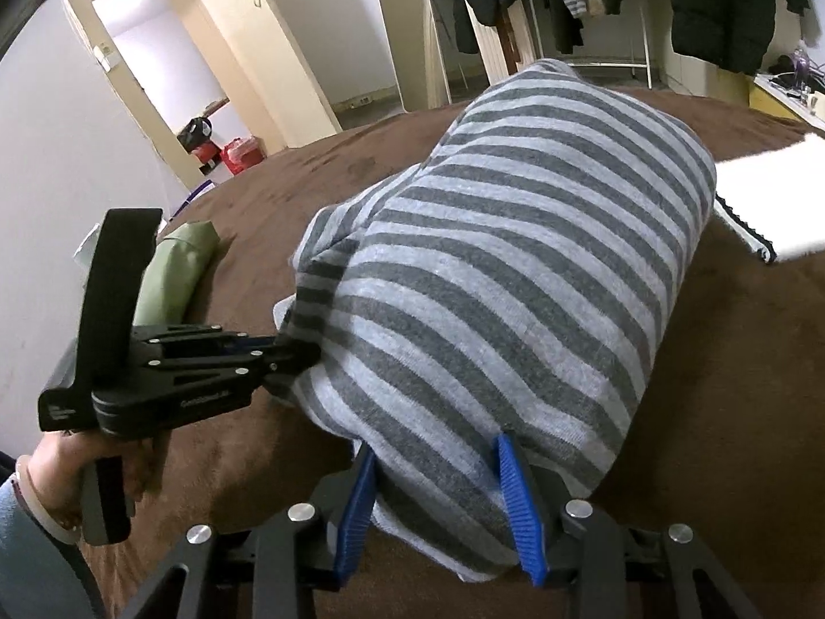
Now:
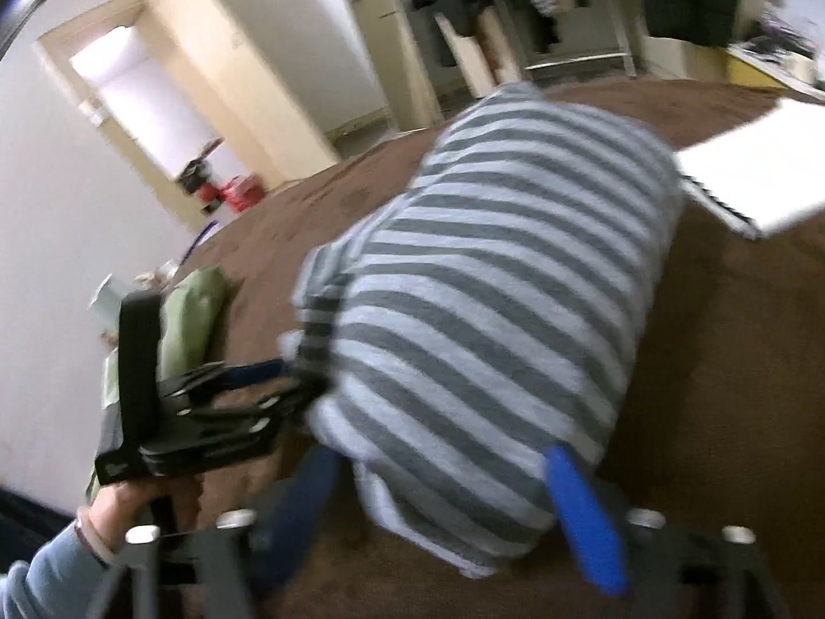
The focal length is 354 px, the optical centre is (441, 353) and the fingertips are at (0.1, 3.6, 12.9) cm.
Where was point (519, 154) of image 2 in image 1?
[555, 134]
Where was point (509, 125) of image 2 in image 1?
[545, 101]
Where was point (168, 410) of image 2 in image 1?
[135, 361]
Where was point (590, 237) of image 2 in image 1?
[629, 233]
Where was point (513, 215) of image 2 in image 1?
[547, 197]
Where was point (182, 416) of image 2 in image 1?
[149, 367]
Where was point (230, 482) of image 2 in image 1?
[201, 450]
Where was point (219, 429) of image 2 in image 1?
[192, 375]
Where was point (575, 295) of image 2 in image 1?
[608, 295]
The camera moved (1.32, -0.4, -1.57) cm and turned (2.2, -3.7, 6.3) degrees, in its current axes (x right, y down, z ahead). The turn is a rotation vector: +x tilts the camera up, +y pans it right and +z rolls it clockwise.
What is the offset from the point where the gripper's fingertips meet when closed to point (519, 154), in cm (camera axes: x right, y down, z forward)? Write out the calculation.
Same point in image 1: (555, 134)
Lens distortion: too large to triangulate
Depth ≈ 16.8 cm
Right of the camera ≈ 4.2 cm
Down from the camera ≈ -10.8 cm
From the fingertips = (right, down, depth) − fingertips = (4.2, -10.8, 16.8) − (0.1, 3.6, 12.9) = (4.1, -14.4, 3.9) cm
Between the fingers? no
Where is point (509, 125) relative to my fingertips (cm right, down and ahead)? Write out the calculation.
Same point in image 1: (545, 101)
Lens distortion: too large to triangulate
Depth ≈ 16.8 cm
Right of the camera ≈ 3.8 cm
Down from the camera ≈ -13.0 cm
From the fingertips = (right, down, depth) − fingertips = (3.8, -13.0, 16.8) − (0.1, 3.6, 12.9) = (3.7, -16.6, 3.9) cm
Between the fingers? no
